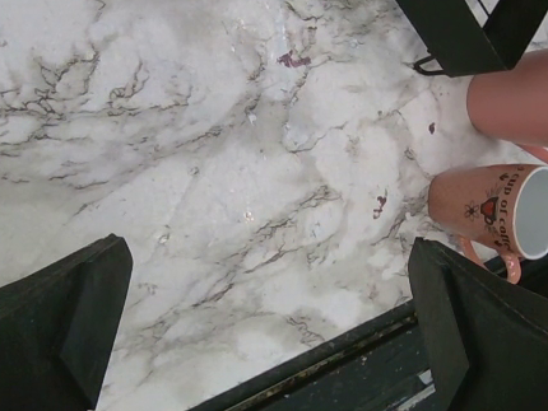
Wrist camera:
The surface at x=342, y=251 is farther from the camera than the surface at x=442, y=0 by 63 millimeters.
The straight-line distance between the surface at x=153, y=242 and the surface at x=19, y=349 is 207 millimeters.
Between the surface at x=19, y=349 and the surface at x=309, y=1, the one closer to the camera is the surface at x=19, y=349.
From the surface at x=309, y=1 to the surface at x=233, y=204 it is 147 millimeters.
